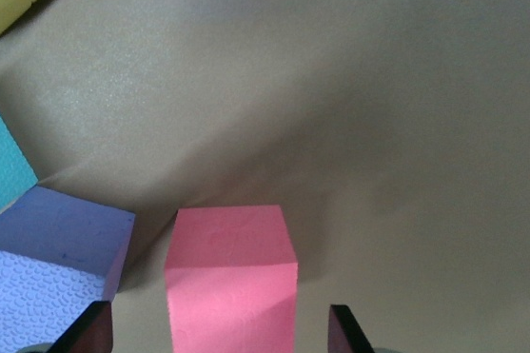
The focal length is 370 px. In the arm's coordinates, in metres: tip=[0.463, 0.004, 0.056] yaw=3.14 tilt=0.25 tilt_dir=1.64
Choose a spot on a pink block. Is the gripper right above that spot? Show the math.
Pink block: pixel (231, 265)
Spot straight below the gripper: (221, 313)
Gap right in the image ≈ 0.006 m
Gap up in the image ≈ 0.026 m
Image right, in the arm's axes = (cos(yaw), sin(yaw)) = (cos(3.14), sin(3.14)) = (-1.000, 0.002)
Image up, in the arm's axes = (-sin(yaw), cos(yaw)) = (-0.002, -1.000)
Move = gap right · image right + gap up · image up = 0.006 · (-1.000, 0.002) + 0.026 · (-0.002, -1.000) = (-0.006, -0.026) m
Goal = tip + move = (0.463, 0.004) + (-0.006, -0.026) = (0.457, -0.022) m
Length of the move = √((-0.006)² + (-0.026)²) = 0.027 m
Lined up (within 0.02 m)? 0.027 ≥ 0.02, so no
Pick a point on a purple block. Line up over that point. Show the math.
Purple block: pixel (49, 258)
Spot straight below the gripper: (221, 313)
Gap right in the image ≈ -0.073 m
Gap up in the image ≈ 0.032 m
Image right, in the arm's axes = (cos(yaw), sin(yaw)) = (cos(3.14), sin(3.14)) = (-1.000, 0.002)
Image up, in the arm's axes = (-sin(yaw), cos(yaw)) = (-0.002, -1.000)
Move = gap right · image right + gap up · image up = -0.073 · (-1.000, 0.002) + 0.032 · (-0.002, -1.000) = (0.073, -0.032) m
Goal = tip + move = (0.463, 0.004) + (0.073, -0.032) = (0.536, -0.028) m
Length of the move = √(0.073² + (-0.032)²) = 0.080 m
Already lined up (within 0.02 m)? 0.080 ≥ 0.02, so no
